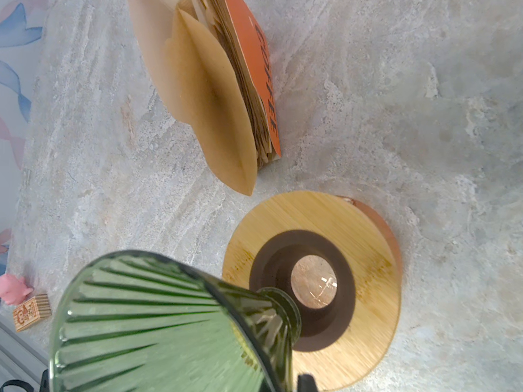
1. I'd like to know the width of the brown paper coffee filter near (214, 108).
0.041 m
